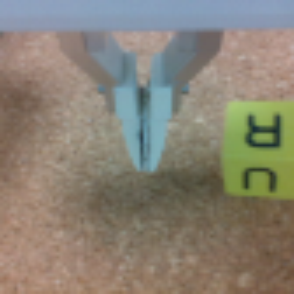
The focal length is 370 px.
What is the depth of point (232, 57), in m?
0.251
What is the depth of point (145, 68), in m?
0.263
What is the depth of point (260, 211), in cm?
18.3
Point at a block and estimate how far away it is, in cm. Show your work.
Location: (257, 152)
Edge pixels: (257, 103), (257, 194)
Apparent span = 194 - 103 = 91 px
Actual span ≈ 4.3 cm
Distance = focal length × actual span / apparent span = 370 × 4.3 / 91 = 17.5 cm
